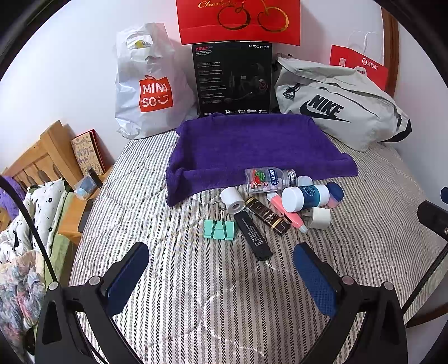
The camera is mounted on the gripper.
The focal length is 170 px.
Q1. With the camera as the reference point, is the white tape roll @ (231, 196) closer or farther than the purple towel @ (215, 148)?
A1. closer

Q2. Toward the purple towel @ (215, 148), does the dark brown tube need to move up or down in the image?
A2. up

Q3. Does the white tape roll have a width smaller than 1 centimetre?
A3. no

Q4. To move the Miniso bag @ (154, 96) onto the spot where the purple towel @ (215, 148) is, which way and how far in camera left/right, up/down and forward/back?
A4. right by 14.5 centimetres, down by 13.2 centimetres, forward by 2.5 centimetres

Q5. If the robot picked up the Miniso bag @ (154, 96), which horizontal direction would it need to carry it to reach the white tape roll?
A5. right

Q6. To end up at the Miniso bag @ (154, 96), should the dark brown tube be nudged left or right?
A6. left

Q7. Tell me whether the dark brown tube has to head closer to the camera or farther from the camera to reach the purple towel @ (215, 148).
A7. farther

